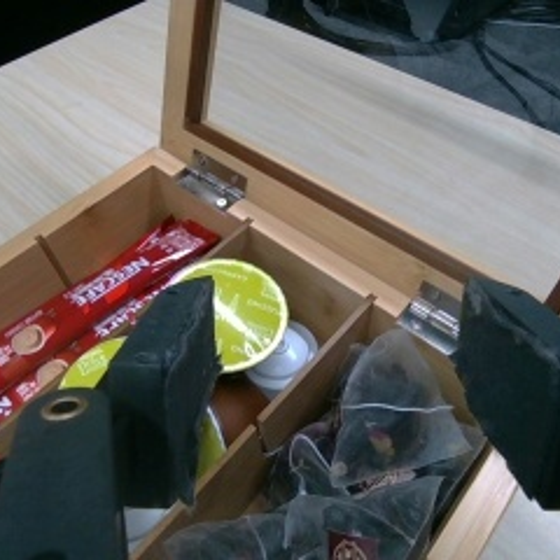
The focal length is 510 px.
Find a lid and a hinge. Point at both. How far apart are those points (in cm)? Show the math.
Lid: at (519, 208), depth ≈ 18.3 cm
Hinge: at (430, 318), depth ≈ 20.2 cm
Gap across the image ≈ 4.9 cm
Depth gap = 20.2 − 18.3 = 1.9 cm
Distance = √(gap across the image² + depth gap²) = √(4.9² + 1.9²) = 5.3 cm
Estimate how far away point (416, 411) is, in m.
0.180
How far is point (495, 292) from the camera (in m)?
0.085
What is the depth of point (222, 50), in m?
0.240
